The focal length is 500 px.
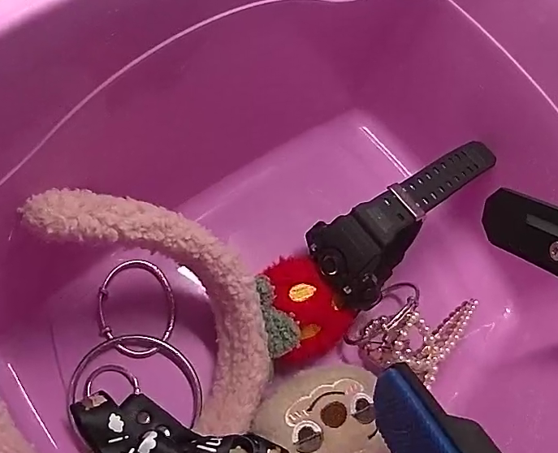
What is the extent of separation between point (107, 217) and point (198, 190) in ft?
0.358

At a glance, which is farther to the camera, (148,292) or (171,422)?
(148,292)

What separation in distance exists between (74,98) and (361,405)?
192 millimetres

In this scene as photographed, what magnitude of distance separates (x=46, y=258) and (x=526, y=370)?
275 mm

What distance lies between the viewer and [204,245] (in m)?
0.218

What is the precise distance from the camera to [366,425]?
0.760ft

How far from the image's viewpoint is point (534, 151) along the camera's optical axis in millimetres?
268

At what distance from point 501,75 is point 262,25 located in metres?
0.150

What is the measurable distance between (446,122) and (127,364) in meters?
0.243

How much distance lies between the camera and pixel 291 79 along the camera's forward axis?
254 millimetres

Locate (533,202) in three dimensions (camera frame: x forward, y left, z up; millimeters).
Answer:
(137, -78, 7)

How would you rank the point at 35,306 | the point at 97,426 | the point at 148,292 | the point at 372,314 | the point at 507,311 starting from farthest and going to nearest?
the point at 507,311 > the point at 372,314 > the point at 148,292 > the point at 35,306 > the point at 97,426

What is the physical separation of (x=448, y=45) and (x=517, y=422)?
0.212 metres

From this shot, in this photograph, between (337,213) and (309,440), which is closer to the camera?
(309,440)

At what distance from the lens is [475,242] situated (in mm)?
334

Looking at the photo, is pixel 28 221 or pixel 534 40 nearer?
pixel 28 221

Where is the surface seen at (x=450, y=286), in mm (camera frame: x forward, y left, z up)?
(324, -118, -40)

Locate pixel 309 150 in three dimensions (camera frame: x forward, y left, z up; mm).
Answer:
(332, -21, 50)

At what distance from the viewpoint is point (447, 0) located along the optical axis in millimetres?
253

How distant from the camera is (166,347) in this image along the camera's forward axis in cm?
25.8

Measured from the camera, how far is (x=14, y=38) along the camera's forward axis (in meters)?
0.112

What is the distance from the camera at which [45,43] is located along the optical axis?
0.402 ft

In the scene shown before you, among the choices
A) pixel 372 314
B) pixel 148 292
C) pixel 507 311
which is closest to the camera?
pixel 148 292
